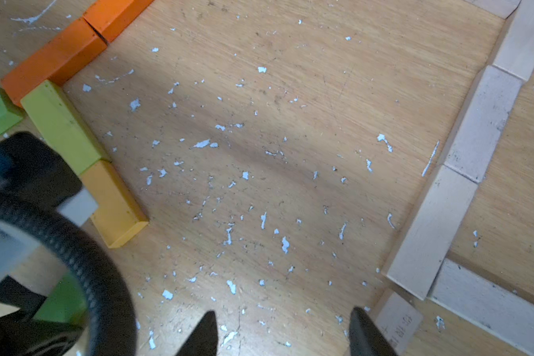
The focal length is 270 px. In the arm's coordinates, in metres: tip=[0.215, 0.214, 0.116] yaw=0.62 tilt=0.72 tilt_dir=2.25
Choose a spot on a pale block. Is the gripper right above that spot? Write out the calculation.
Pale block: at (392, 323)
Where the gripper would land: (283, 284)
Gap right in the picture ≈ 0.074 m
Gap up in the picture ≈ -0.021 m
Picture right, in the arm's axes = (cos(yaw), sin(yaw)) = (cos(0.62), sin(0.62)) = (0.814, 0.581)
Picture up, in the arm's axes = (-sin(yaw), cos(yaw)) = (-0.581, 0.814)
Move = gap right · picture right + gap up · picture up = 0.074 · (0.814, 0.581) + (-0.021) · (-0.581, 0.814) = (0.072, 0.026) m
New position = tip + move = (0.215, 0.214) + (0.072, 0.026) = (0.287, 0.240) m
Length of the move = √(0.072² + 0.026²) = 0.077 m
Lined up (within 0.02 m)? 0.077 ≥ 0.02, so no
